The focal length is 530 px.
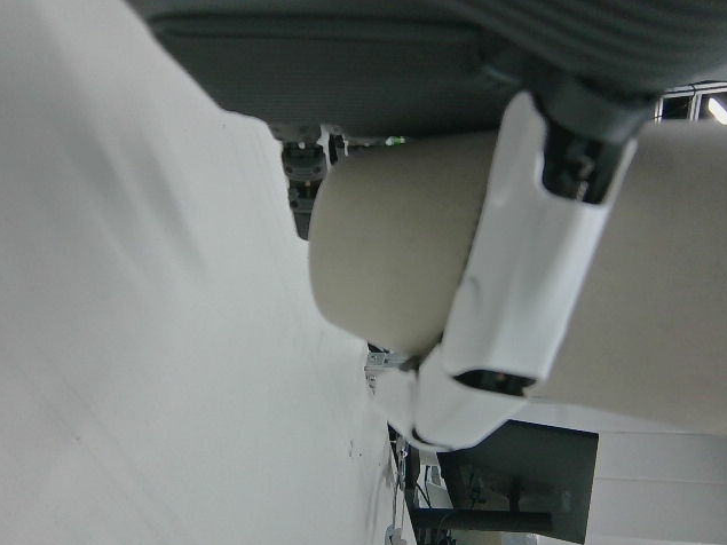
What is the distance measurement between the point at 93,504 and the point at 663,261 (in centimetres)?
27.6

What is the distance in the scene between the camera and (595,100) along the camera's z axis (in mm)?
69

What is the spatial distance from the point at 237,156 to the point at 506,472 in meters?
0.985

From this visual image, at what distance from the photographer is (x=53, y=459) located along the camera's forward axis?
0.239 metres

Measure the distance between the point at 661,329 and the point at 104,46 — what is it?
0.965 ft

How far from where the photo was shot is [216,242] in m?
0.373

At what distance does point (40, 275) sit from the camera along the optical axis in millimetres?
236

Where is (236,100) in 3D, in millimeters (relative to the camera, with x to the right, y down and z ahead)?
(-22, -30, 92)

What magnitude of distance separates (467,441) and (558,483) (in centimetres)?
114.5

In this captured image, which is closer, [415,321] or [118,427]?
[415,321]

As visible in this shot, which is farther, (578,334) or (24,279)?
(24,279)

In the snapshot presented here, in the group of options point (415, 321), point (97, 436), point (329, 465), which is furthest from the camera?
point (329, 465)

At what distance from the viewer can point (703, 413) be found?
0.096 metres

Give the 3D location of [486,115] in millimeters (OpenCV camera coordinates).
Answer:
(21, -27, 90)

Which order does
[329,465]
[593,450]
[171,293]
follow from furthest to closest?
[593,450] → [329,465] → [171,293]

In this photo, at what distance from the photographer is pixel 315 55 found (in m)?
0.079

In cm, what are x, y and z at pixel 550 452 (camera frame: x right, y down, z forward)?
(36.6, 35.4, 103.7)

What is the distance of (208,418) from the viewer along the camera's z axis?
1.171ft

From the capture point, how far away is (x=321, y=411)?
21.92 inches

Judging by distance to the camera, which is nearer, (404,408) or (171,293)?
(404,408)

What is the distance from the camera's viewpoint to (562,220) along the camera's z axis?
7.6cm

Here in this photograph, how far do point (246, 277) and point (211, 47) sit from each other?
0.341m
